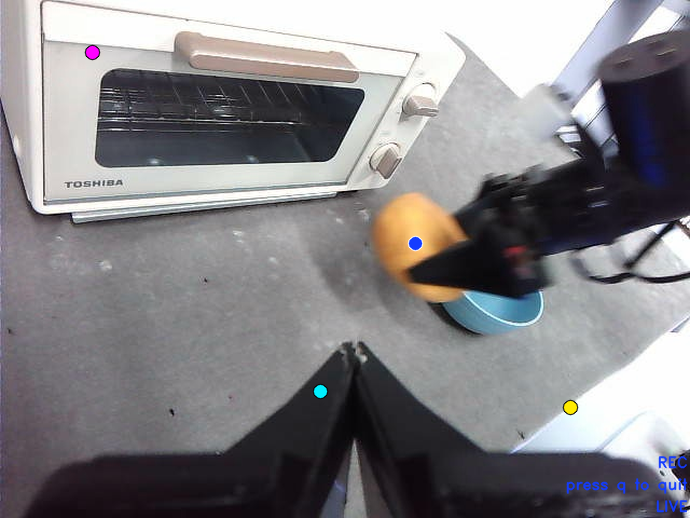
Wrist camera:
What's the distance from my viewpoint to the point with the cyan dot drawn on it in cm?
Roughly 10.0 centimeters
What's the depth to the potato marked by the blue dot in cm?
Roughly 37.9 centimeters
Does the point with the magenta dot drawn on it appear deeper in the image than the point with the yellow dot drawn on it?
No
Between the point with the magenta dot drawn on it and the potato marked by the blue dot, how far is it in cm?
Roughly 24.9 centimeters
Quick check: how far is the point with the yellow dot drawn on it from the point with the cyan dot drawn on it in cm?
Roughly 50.9 centimeters
